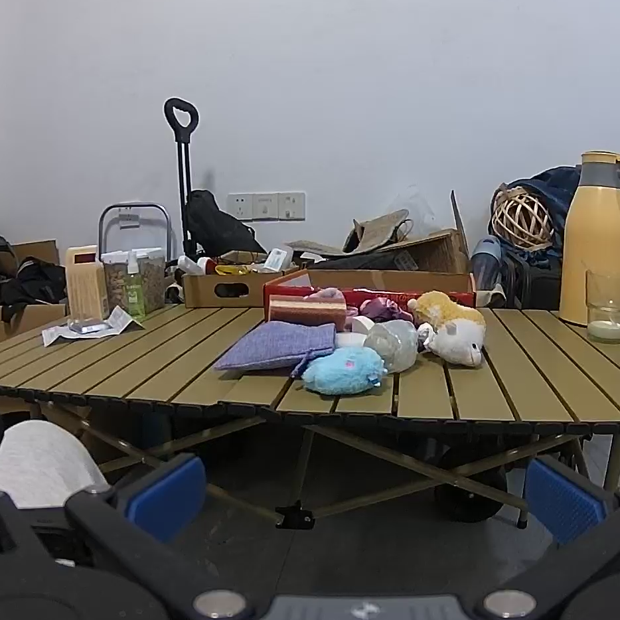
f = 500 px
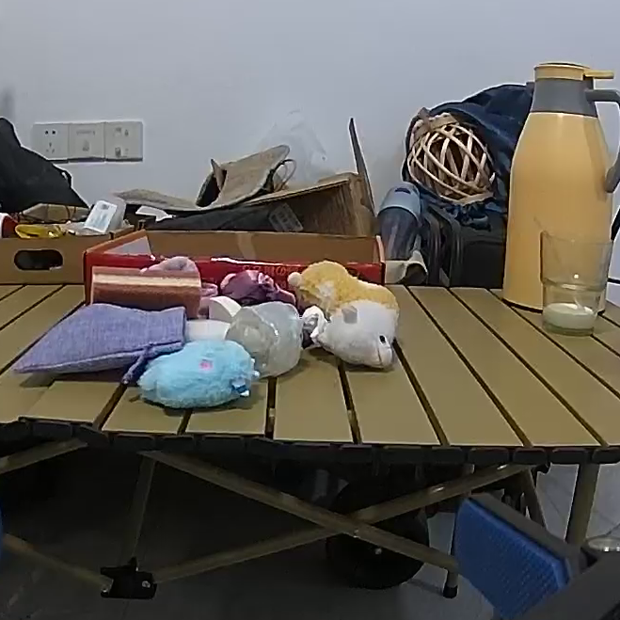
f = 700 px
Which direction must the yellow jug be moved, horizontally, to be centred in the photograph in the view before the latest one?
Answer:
left
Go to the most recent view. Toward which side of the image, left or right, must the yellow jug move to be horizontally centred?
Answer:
left
